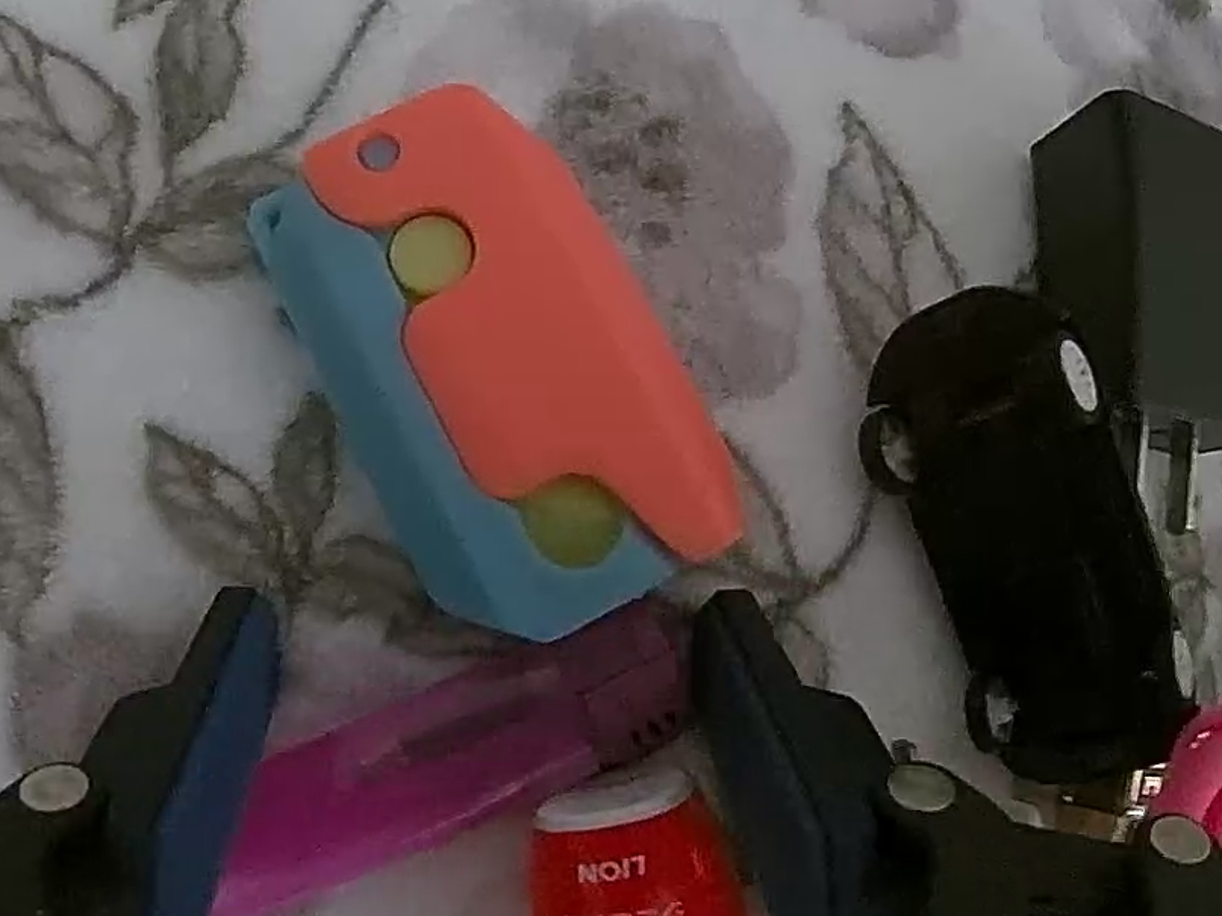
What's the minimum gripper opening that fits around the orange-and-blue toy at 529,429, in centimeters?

around 4.2 centimeters

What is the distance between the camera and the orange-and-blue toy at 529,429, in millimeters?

around 111 millimeters

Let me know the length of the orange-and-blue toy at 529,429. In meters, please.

around 0.069 meters

